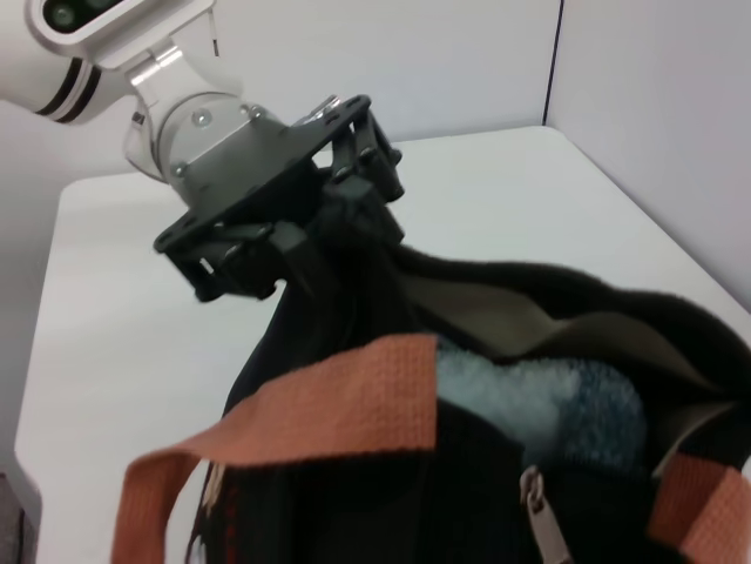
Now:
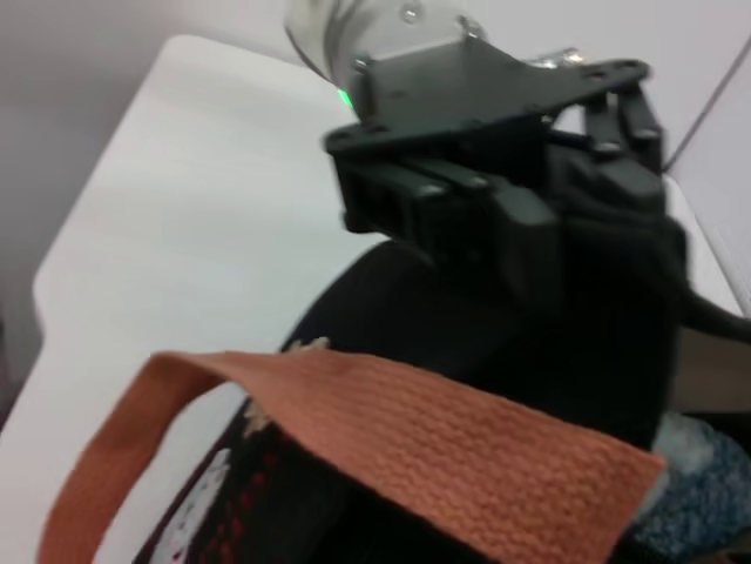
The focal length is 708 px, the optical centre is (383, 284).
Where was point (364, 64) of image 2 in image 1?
[181, 170]
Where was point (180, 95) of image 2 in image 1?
[87, 237]
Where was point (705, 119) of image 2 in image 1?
[555, 64]
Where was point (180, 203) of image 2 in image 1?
[120, 331]
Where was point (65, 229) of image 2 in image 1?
[26, 396]
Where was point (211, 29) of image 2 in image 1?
[95, 168]
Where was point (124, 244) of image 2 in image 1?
[83, 387]
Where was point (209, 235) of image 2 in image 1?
[156, 347]
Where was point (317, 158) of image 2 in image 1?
hidden
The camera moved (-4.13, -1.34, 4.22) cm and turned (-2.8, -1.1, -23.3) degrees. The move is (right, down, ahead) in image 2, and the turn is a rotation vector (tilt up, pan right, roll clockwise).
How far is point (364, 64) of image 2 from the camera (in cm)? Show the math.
In image 1: (181, 170)
Lens distortion: small
Without the rotation = (181, 170) rotated by (2.8, 1.1, 23.3) degrees = (262, 67)
Disparity in x = 262 - 364 = -102 px
Pixels from centre = 262 - 383 = -121 px
Depth = (focal length * move right - pixels from centre * move ahead) / disparity = (708 * (-4.13) - (-121) * 4.22) / (-102) = (-2924.04 - (-510.62)) / (-102) = -2413.42 / (-102) = 23.7 cm
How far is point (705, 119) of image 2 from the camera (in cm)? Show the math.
In image 1: (555, 64)
Lens distortion: small
Without the rotation = (555, 64) rotated by (2.8, 1.1, 23.3) degrees = (653, 116)
Disparity in x = 653 - 705 = -52 px
Pixels from centre = 653 - 383 = 270 px
Depth = (focal length * move right - pixels from centre * move ahead) / disparity = (708 * (-4.13) - 270 * 4.22) / (-52) = (-2924.04 - 1139.4) / (-52) = -4063.44 / (-52) = 78.1 cm
